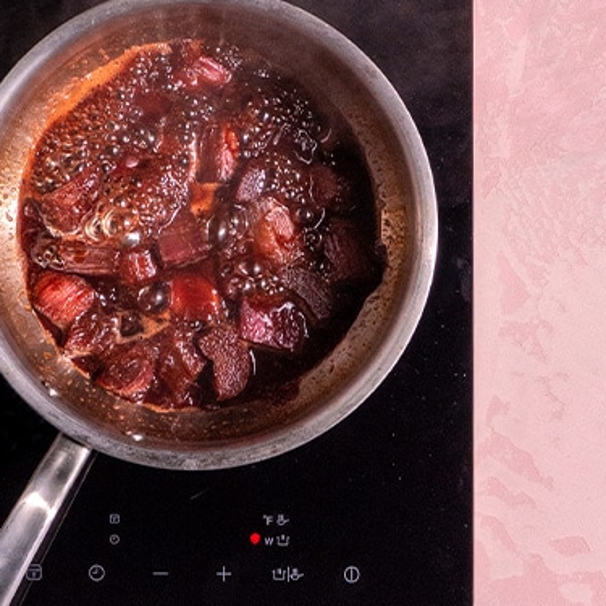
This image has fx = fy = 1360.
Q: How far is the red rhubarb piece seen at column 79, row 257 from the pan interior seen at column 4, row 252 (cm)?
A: 3.6
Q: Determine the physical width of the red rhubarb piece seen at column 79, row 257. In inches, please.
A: 0.6
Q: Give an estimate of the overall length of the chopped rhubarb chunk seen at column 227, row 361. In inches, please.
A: 1.3
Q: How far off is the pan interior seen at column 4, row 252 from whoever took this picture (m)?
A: 0.641
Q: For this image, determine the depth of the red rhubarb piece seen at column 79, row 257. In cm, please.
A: 64.6
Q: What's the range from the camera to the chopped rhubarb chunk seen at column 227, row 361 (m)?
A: 0.641
